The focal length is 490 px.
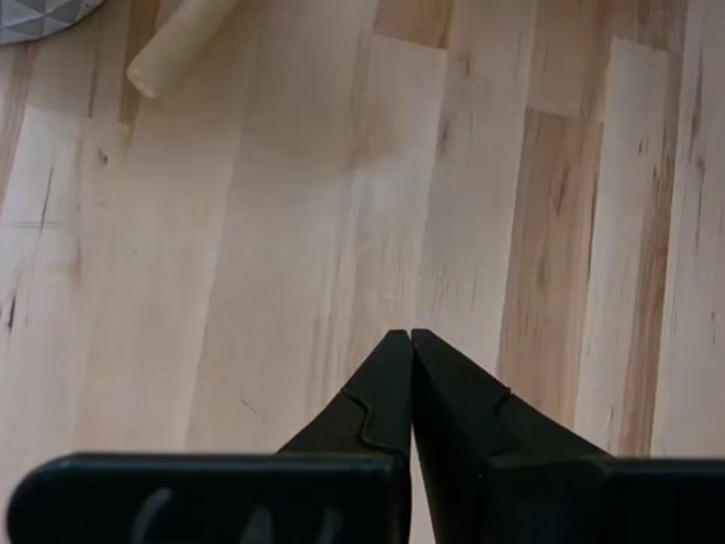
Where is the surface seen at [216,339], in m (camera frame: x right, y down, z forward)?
(-0.062, 0.029, 0.209)

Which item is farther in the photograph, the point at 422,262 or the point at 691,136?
the point at 691,136

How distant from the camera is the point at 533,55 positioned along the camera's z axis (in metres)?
0.247

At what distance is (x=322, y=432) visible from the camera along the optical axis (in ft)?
0.206

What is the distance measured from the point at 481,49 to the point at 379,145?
7.4 cm

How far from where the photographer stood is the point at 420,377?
0.085m

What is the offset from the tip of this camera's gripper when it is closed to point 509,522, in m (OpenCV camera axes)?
(0.005, 0.006, -0.058)

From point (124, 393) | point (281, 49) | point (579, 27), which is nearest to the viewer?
point (124, 393)

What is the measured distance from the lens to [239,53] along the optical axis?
0.221 meters

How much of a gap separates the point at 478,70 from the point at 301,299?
142 mm

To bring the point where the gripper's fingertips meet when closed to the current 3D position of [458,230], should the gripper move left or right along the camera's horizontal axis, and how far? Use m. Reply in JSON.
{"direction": "right", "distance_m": 0.035}

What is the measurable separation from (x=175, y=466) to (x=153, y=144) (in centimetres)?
20.4

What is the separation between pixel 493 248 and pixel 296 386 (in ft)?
0.367

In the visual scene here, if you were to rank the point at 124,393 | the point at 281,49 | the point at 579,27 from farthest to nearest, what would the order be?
the point at 579,27
the point at 281,49
the point at 124,393

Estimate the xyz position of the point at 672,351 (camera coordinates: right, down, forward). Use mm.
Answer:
(159, 41, 247)

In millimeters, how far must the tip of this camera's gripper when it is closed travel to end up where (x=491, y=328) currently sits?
132

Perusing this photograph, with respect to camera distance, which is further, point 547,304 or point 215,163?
point 547,304

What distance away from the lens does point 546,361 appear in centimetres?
23.4

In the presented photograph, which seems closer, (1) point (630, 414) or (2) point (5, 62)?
(2) point (5, 62)

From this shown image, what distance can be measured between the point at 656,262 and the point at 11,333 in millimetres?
299

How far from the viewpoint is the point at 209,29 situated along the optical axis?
0.219m

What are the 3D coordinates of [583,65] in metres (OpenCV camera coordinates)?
(0.115, -0.107, 0.252)

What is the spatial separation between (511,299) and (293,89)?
14.1cm

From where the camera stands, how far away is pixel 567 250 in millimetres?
242

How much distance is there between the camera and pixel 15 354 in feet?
0.637

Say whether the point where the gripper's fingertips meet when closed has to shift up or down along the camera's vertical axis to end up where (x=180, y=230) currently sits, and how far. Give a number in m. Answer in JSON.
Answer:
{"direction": "up", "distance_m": 0.038}

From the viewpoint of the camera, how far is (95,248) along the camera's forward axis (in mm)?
203
